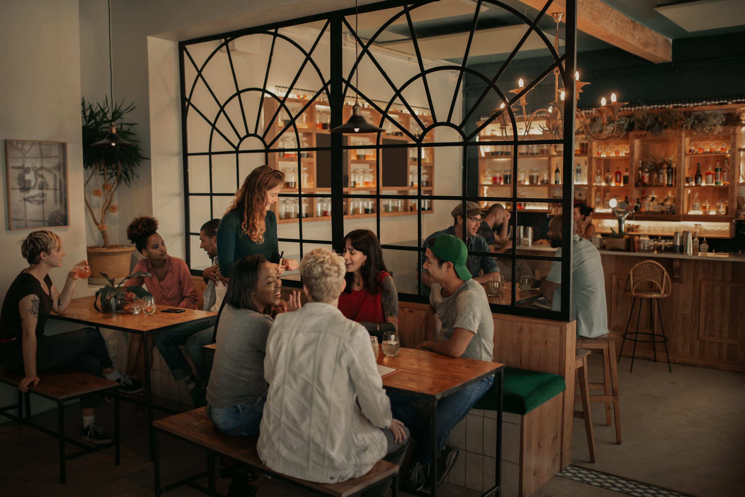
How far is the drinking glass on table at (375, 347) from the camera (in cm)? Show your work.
Edge pixels: (371, 335), (376, 361)
Physical size ≈ 12.0 cm
Size in pixels = sqrt((376 - 371)^2 + (361 - 335)^2) = 26 px
Focal length ≈ 630 px
Depth = focal length * physical size / size in pixels = 630 * 12.0 / 26 = 290.8 cm
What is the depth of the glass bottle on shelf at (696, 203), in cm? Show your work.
Edge pixels: (696, 193), (696, 214)
Physical size ≈ 28.8 cm
Size in pixels = 214 - 193 = 21 px
Depth = focal length * physical size / size in pixels = 630 * 28.8 / 21 = 864.0 cm
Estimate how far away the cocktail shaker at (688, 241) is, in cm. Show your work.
Edge pixels: (687, 231), (688, 255)
Physical size ≈ 23.8 cm
Size in pixels = sqrt((688 - 687)^2 + (255 - 231)^2) = 24 px
Depth = focal length * physical size / size in pixels = 630 * 23.8 / 24 = 624.8 cm
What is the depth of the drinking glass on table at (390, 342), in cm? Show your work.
Edge pixels: (390, 331), (390, 356)
Physical size ≈ 12.0 cm
Size in pixels = 356 - 331 = 25 px
Depth = focal length * physical size / size in pixels = 630 * 12.0 / 25 = 302.4 cm
